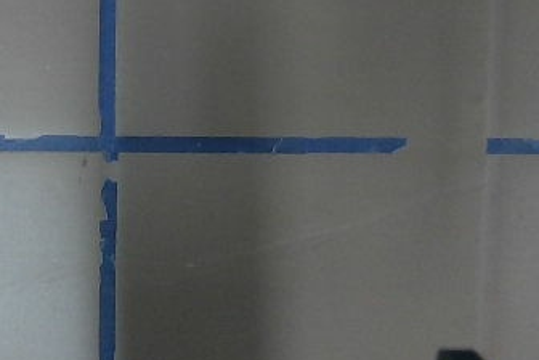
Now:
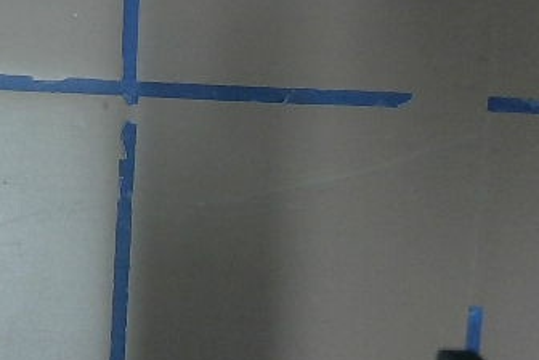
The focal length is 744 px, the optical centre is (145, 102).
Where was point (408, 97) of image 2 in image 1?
[402, 142]
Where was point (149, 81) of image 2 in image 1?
[129, 135]
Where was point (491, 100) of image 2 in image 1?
[490, 142]
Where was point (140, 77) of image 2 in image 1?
[119, 132]
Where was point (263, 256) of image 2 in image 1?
[258, 317]
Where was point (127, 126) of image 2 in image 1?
[107, 184]
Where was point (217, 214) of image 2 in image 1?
[207, 275]
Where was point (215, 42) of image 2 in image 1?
[198, 92]
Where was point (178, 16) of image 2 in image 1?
[157, 66]
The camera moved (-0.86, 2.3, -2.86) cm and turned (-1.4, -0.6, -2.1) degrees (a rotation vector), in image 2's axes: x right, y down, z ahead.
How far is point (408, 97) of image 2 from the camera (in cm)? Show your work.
Same point in image 1: (402, 142)
Lens distortion: small
Corrected for the turn = (402, 142) rotated by (1.4, 0.6, 2.1) degrees = (409, 133)
Disparity in y = 133 − 97 = 36 px
Pixels from centre = 133 − 102 = 31 px
Depth = (focal length × move down − pixels from centre × move ahead) ÷ disparity = (744 × 2.3 − 31 × (-2.86)) ÷ 36 = (1711.2 − (-88.66)) ÷ 36 = 1799.86 ÷ 36 = 50.0 cm
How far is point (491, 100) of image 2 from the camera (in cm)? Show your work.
Same point in image 1: (490, 142)
Lens distortion: small
Corrected for the turn = (490, 142) rotated by (1.4, 0.6, 2.1) degrees = (498, 137)
Disparity in y = 137 − 100 = 37 px
Pixels from centre = 137 − 102 = 35 px
Depth = (focal length × move down − pixels from centre × move ahead) ÷ disparity = (744 × 2.3 − 35 × (-2.86)) ÷ 37 = (1711.2 − (-100.1)) ÷ 37 = 1811.3 ÷ 37 = 49.0 cm
